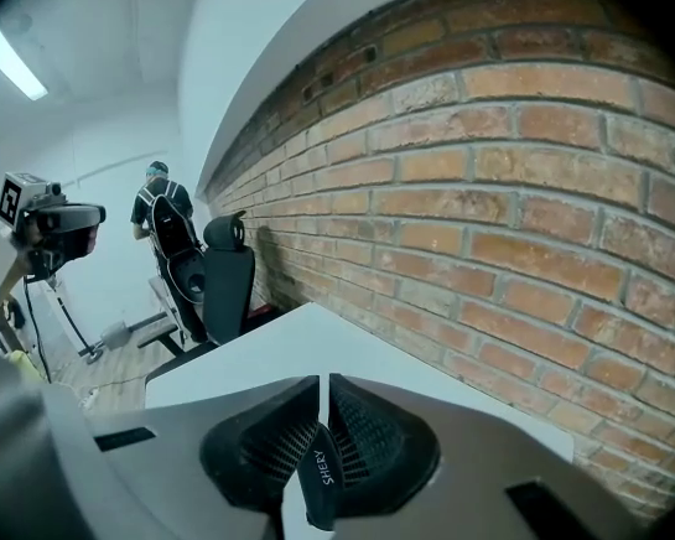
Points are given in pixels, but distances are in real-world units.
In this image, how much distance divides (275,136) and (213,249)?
62.7 centimetres

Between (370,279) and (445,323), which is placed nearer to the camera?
(445,323)

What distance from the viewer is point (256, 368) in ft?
1.296

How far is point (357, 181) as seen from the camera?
1.240 ft

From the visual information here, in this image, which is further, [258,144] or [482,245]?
[258,144]

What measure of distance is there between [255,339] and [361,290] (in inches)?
13.25

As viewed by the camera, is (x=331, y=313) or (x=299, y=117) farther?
(x=331, y=313)

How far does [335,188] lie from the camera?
43.2cm

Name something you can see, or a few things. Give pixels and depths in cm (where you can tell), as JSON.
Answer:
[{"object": "brick wall", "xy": [519, 180]}, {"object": "person", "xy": [160, 188], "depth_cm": 100.1}, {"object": "chair", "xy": [228, 279], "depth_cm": 71.8}]

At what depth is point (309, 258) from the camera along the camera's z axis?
61.7cm

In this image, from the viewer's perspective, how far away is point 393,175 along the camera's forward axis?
31.7 cm

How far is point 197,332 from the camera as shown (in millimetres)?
1404

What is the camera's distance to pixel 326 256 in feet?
1.786

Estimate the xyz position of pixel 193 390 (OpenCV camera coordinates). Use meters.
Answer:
(-0.336, 0.282, 0.315)

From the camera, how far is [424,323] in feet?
1.188

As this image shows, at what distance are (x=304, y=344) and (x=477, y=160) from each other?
528mm

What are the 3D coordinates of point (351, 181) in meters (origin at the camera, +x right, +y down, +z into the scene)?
(0.031, -0.192, 0.389)
